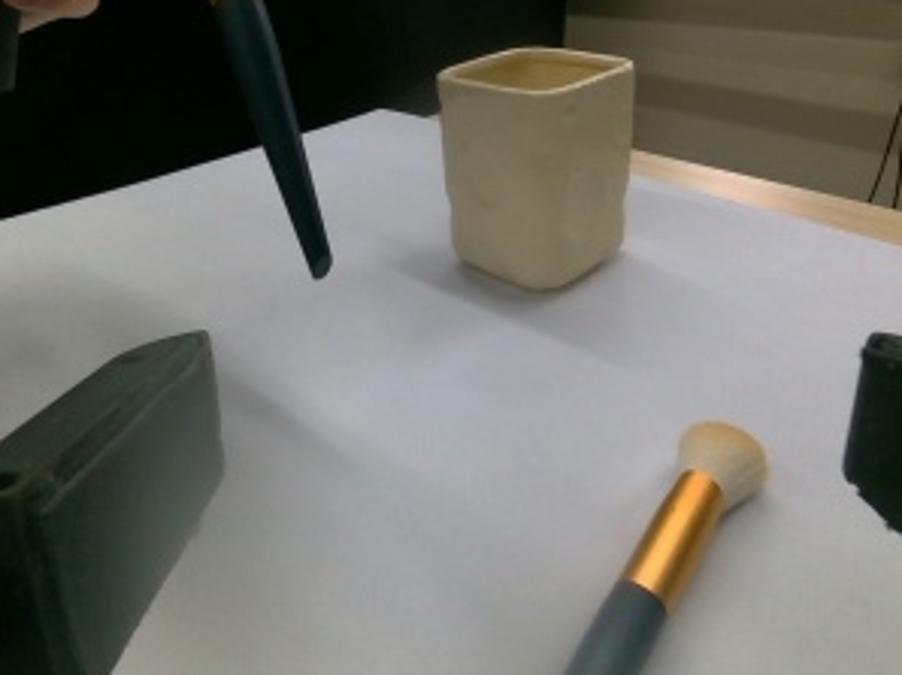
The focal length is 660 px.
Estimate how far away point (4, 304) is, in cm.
38.0
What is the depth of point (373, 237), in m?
0.427
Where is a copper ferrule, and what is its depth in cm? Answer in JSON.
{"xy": [661, 567], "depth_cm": 19.0}
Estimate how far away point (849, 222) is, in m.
0.446
